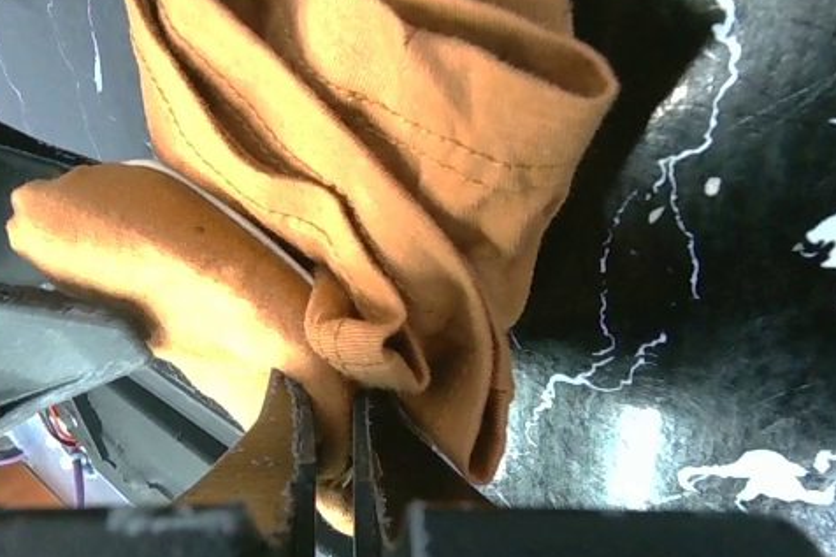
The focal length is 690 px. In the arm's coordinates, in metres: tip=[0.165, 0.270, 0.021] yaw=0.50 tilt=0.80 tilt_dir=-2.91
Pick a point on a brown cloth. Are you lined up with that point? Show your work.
Brown cloth: pixel (373, 81)
Where the gripper would land, going straight down: (381, 351)
Error right in the picture ~ 0.016 m
Error up in the picture ~ 0.073 m
Picture right, in the arm's axes = (cos(yaw), sin(yaw)) = (cos(0.50), sin(0.50)) = (0.878, 0.479)
Picture up, in the arm's axes = (-sin(yaw), cos(yaw)) = (-0.479, 0.878)
Move = error right * picture right + error up * picture up = 0.016 * (0.878, 0.479) + 0.073 * (-0.479, 0.878) = (-0.021, 0.072) m
Target = tip + move = (0.165, 0.270) + (-0.021, 0.072) = (0.144, 0.342) m
Length of the move = sqrt((-0.021)**2 + 0.072**2) = 0.075 m
Lined up (within 0.02 m)? 0.075 >= 0.02, so no
